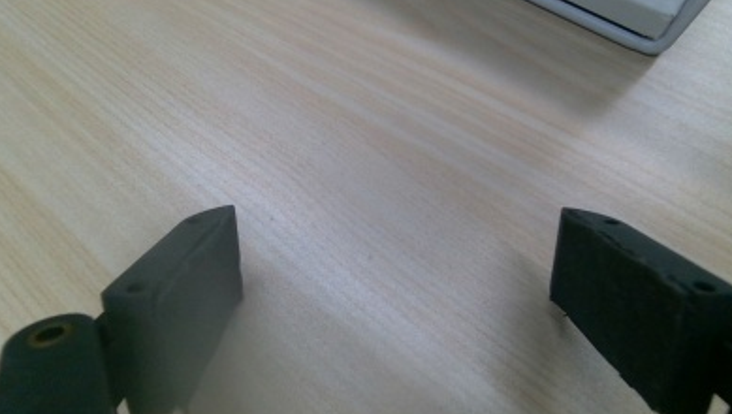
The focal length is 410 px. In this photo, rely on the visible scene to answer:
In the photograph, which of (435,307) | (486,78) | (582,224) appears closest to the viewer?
(582,224)

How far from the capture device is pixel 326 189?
4.68 inches

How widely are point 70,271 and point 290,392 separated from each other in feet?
0.212

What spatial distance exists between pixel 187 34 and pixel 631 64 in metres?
0.166

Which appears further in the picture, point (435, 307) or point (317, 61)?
point (317, 61)

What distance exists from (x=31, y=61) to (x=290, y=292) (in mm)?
127

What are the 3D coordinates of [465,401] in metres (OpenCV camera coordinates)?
(0.023, 0.044, 0.093)

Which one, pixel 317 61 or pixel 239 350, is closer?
pixel 239 350

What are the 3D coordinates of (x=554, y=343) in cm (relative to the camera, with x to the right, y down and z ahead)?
(4.6, 3.3, 10.0)

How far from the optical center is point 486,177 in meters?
0.124

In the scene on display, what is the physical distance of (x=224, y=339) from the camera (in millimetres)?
97

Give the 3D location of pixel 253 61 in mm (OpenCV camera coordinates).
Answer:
(-40, -52, 144)

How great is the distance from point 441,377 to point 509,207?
52 mm

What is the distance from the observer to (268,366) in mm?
94

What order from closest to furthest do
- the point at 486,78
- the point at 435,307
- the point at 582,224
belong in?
the point at 582,224 → the point at 435,307 → the point at 486,78

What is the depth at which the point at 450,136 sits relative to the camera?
0.131m

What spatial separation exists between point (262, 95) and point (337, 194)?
0.047 meters

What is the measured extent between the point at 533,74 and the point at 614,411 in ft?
0.357

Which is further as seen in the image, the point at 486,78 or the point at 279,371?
the point at 486,78

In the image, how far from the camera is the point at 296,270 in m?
0.106

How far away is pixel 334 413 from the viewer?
90 millimetres

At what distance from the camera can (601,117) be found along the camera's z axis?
0.139 metres

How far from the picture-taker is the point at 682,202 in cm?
12.3
